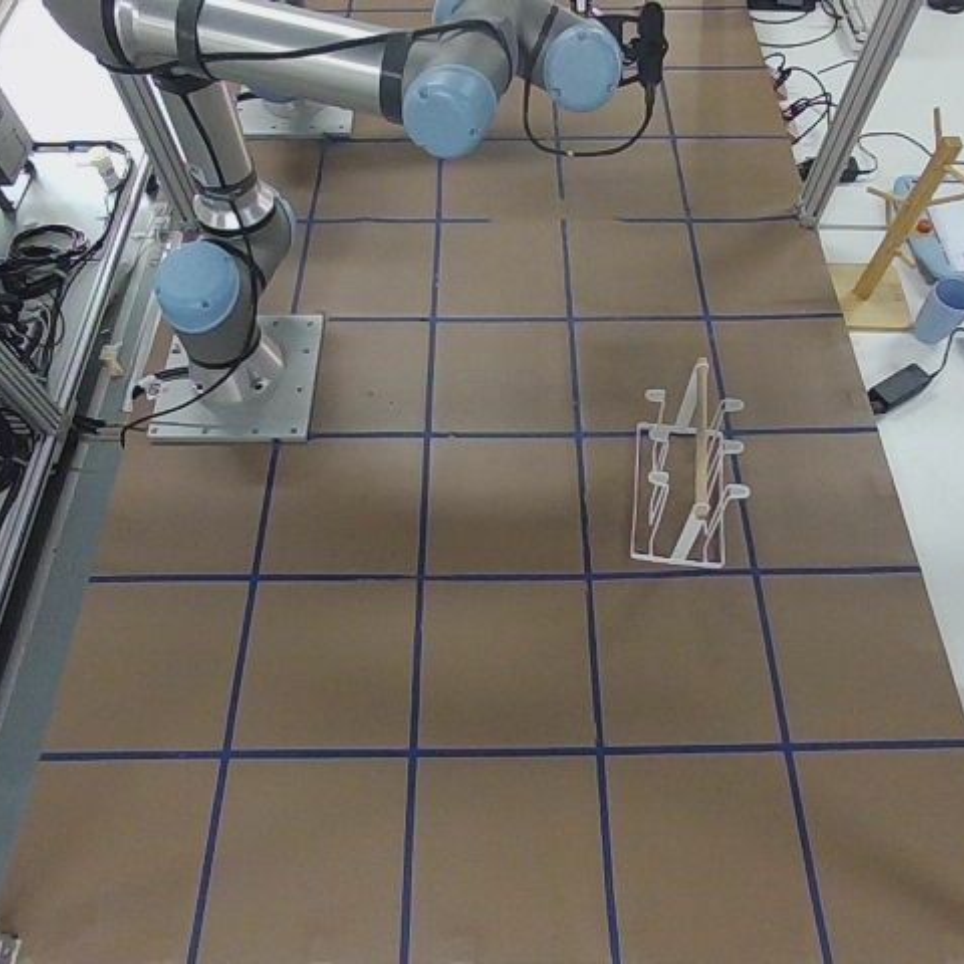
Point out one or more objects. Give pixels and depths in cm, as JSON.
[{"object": "white wire cup rack", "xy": [679, 495], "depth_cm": 111.8}, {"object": "black power adapter", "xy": [904, 382], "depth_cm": 129.0}, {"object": "wooden mug tree stand", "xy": [876, 296], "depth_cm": 140.1}, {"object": "aluminium frame post", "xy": [886, 39], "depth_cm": 110.3}, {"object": "blue cup on desk", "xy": [948, 302], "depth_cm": 129.8}]
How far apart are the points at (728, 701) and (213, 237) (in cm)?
96.0
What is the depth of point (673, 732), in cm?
95.3
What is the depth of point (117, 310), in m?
2.304
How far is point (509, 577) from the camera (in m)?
1.059
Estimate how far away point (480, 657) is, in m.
1.005
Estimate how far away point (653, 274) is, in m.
1.346
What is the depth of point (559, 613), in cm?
103.4
